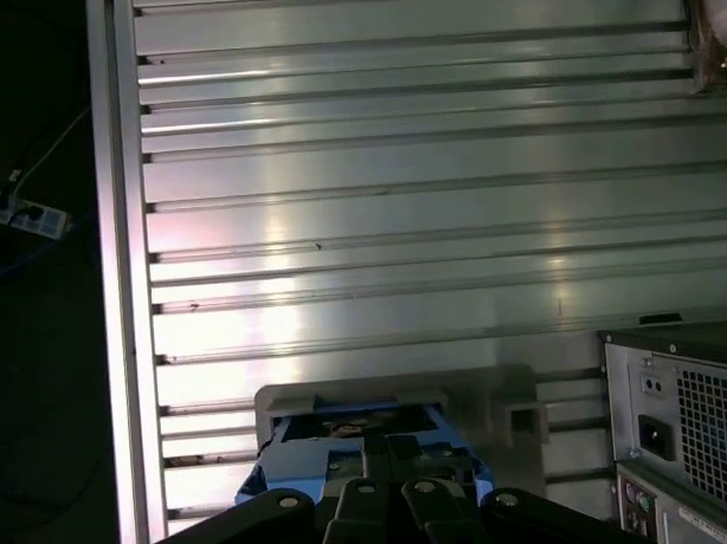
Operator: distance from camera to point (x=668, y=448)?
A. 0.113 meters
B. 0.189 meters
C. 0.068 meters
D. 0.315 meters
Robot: D
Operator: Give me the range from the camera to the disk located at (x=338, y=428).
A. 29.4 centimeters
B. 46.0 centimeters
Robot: A
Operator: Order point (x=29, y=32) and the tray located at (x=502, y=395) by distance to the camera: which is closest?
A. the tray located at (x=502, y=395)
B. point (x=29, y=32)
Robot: A
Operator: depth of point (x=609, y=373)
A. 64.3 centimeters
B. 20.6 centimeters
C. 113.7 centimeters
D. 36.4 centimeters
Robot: D
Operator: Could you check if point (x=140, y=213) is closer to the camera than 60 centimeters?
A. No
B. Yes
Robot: B
